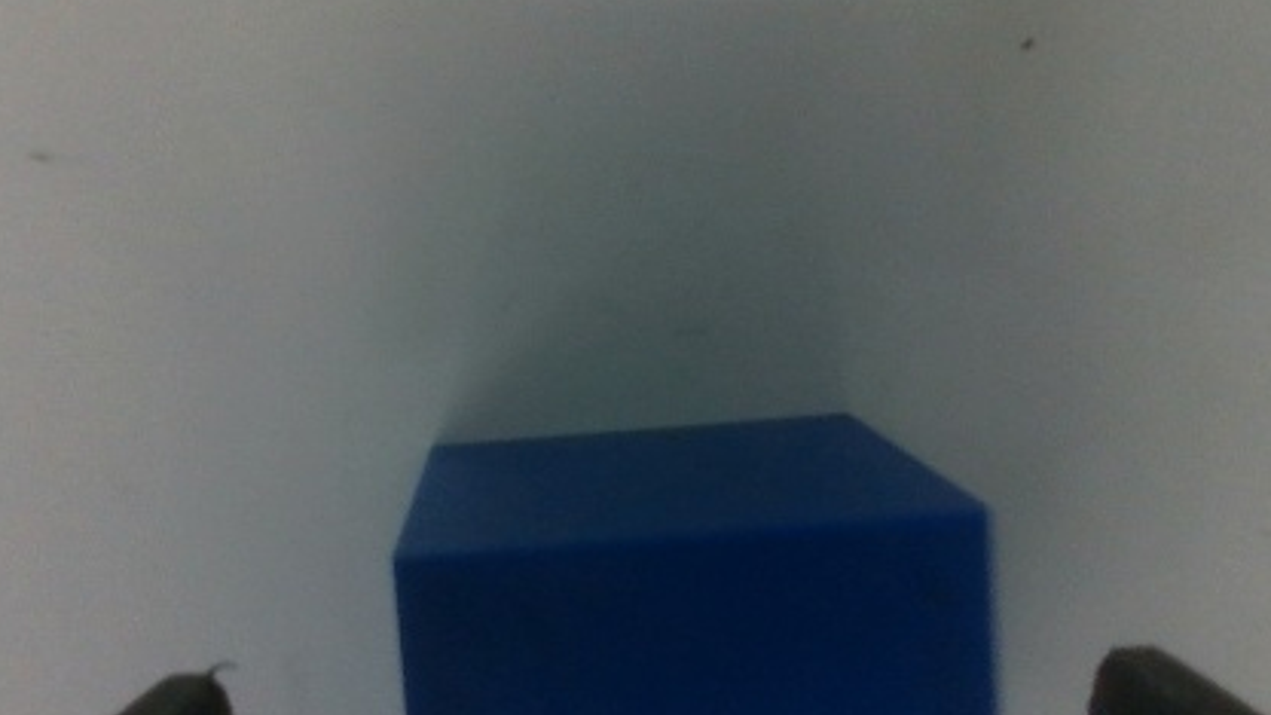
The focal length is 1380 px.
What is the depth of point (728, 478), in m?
0.144
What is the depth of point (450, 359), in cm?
16.3
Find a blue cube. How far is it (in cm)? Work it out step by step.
Location: (695, 685)
Edge pixels: (409, 705), (995, 684)
Apparent size = √((995 − 409)² + (705 − 684)²) = 586 px
Real size ≈ 5.5 cm
Distance = focal length × real size / apparent size = 1380 × 5.5 / 586 = 13.0 cm
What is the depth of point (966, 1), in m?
0.163
